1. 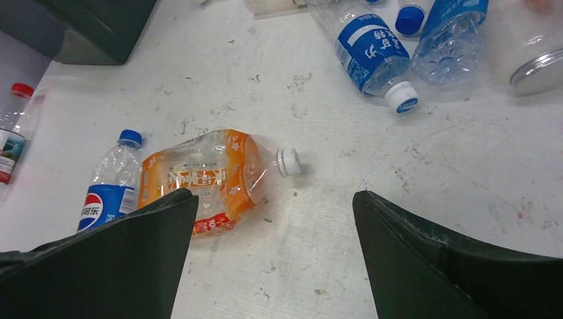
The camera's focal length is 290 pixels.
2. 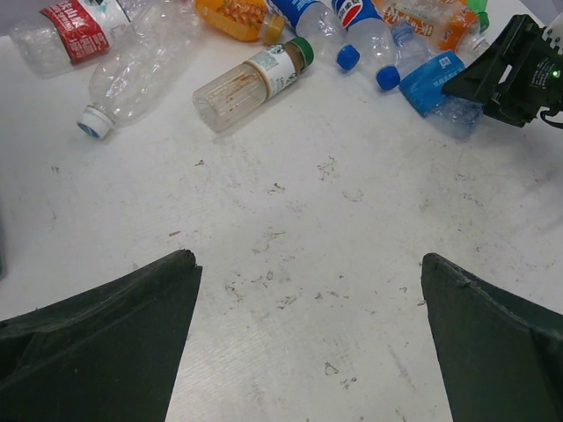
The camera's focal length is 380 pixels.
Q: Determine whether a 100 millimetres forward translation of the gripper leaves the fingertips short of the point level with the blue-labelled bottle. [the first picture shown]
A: yes
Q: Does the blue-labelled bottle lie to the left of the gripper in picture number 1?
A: no
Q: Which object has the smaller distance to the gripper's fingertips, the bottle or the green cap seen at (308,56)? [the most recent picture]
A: the bottle
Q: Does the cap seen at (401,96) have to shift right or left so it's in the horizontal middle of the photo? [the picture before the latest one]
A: left
